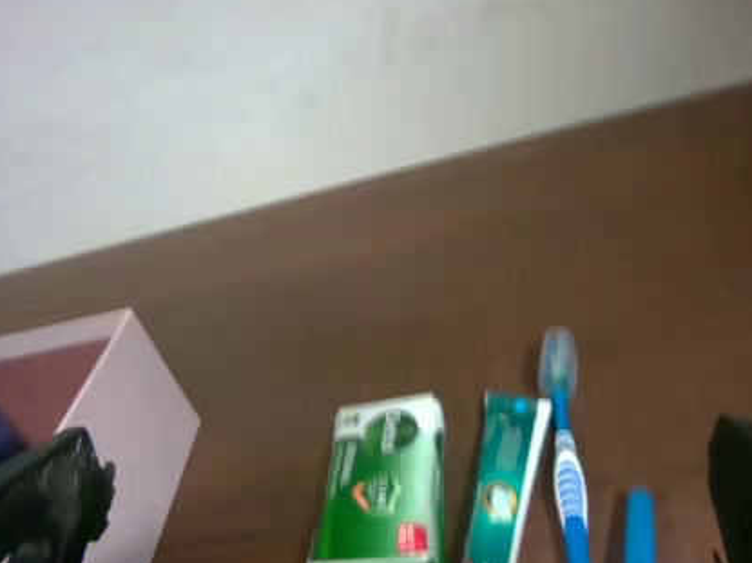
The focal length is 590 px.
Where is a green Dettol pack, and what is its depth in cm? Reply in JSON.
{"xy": [379, 533], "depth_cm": 23.8}
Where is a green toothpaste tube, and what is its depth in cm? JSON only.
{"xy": [517, 424], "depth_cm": 28.8}
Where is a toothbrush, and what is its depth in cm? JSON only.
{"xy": [557, 357], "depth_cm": 30.6}
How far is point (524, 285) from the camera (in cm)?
40.1
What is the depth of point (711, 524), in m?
0.234
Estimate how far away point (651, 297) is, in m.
0.357
